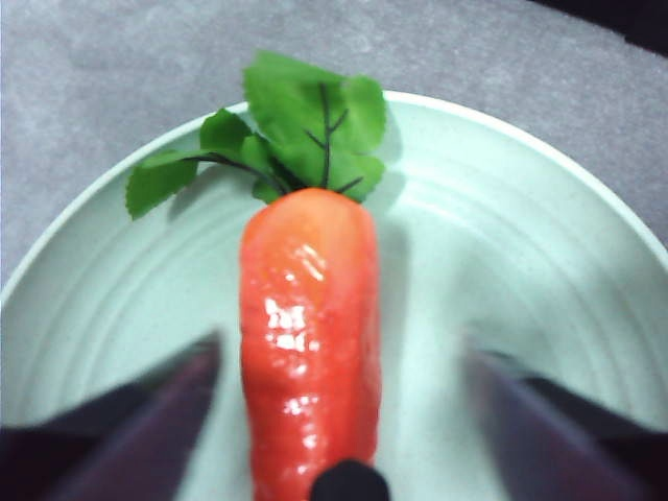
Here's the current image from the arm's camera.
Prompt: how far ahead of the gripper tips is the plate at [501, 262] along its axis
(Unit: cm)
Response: 2.3 cm

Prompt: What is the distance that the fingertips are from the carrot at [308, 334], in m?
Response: 0.025 m

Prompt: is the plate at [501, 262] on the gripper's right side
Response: yes

